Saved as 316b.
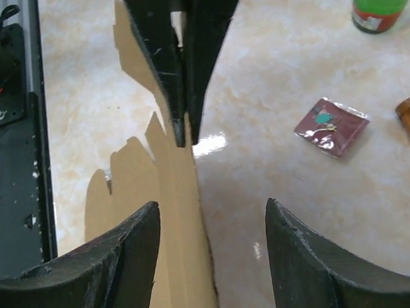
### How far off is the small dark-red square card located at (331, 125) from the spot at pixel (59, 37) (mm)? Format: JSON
{"result_mm": 464}

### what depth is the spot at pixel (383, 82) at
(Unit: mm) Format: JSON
{"result_mm": 421}

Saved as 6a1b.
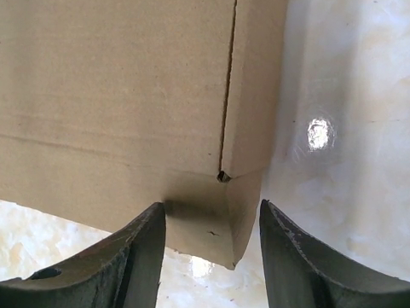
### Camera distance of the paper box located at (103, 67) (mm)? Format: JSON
{"result_mm": 147}

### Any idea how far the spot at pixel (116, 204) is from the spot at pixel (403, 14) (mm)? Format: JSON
{"result_mm": 153}

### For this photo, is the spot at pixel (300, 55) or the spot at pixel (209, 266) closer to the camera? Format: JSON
{"result": "spot at pixel (300, 55)"}

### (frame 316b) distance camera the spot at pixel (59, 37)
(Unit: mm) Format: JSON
{"result_mm": 576}

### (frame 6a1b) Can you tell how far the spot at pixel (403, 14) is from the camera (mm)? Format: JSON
{"result_mm": 139}

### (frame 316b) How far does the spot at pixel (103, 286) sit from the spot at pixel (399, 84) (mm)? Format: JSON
{"result_mm": 453}

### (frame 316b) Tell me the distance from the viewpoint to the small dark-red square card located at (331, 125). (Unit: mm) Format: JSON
{"result_mm": 402}

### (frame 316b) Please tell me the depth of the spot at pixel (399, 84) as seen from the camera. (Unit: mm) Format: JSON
{"result_mm": 416}

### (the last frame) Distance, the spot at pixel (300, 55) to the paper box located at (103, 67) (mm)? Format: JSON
{"result_mm": 92}

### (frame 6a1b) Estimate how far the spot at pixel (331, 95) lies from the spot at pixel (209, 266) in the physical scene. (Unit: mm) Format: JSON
{"result_mm": 115}

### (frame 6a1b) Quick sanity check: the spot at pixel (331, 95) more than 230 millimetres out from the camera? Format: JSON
{"result": false}

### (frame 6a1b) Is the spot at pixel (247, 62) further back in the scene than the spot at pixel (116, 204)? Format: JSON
{"result": false}

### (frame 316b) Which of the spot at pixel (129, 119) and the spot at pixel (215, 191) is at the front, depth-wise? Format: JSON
{"result": "spot at pixel (215, 191)"}

